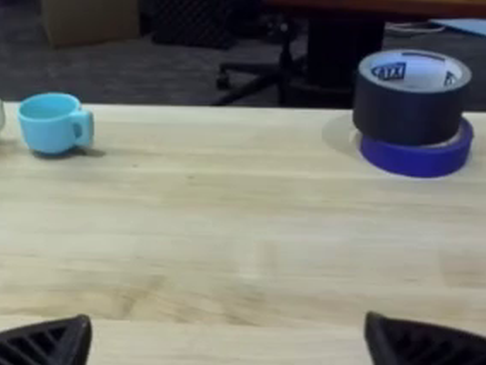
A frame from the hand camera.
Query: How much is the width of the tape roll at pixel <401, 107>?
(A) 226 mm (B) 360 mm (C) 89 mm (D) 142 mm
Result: C
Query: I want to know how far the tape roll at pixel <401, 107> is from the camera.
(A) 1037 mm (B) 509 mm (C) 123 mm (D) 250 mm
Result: B
